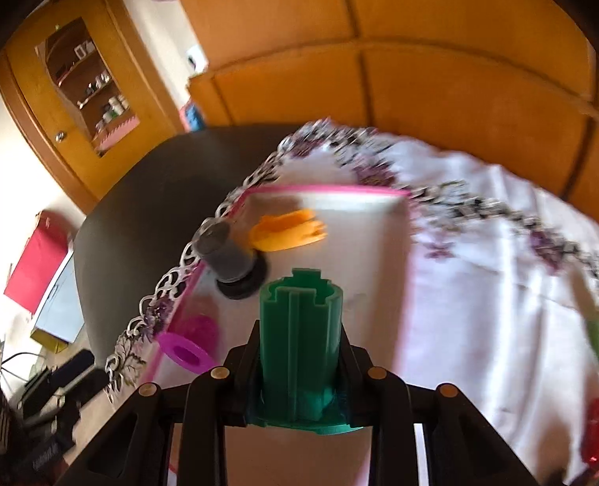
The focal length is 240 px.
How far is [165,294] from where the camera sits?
263 millimetres

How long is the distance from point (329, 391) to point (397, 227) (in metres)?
0.185

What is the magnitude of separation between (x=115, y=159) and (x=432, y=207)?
1.927 m

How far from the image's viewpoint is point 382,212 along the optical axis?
24.1 cm

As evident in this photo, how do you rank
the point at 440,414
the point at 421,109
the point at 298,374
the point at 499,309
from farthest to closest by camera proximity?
the point at 421,109 → the point at 499,309 → the point at 298,374 → the point at 440,414

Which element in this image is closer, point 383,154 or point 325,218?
point 325,218

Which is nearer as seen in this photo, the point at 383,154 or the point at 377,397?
the point at 377,397

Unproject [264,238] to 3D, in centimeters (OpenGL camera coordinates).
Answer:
(-3.4, 0.4, -23.1)

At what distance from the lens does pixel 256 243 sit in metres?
0.233

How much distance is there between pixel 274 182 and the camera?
0.333m

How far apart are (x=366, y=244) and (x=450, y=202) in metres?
0.118

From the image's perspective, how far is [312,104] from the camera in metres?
0.434

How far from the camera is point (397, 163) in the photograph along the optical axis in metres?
0.296

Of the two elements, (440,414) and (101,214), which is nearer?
(440,414)

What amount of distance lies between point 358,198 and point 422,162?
132 mm

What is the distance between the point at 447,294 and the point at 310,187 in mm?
176

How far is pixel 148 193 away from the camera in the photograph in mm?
479

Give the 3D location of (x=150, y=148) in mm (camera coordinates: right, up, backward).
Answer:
(-1141, 754, -1525)

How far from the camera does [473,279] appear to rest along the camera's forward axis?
17.7cm

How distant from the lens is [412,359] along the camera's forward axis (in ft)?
0.505

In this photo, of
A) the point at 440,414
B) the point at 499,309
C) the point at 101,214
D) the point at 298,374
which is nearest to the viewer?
the point at 440,414

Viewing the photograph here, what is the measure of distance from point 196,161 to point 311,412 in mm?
547

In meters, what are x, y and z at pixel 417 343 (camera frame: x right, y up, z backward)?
(0.092, -0.076, -0.161)
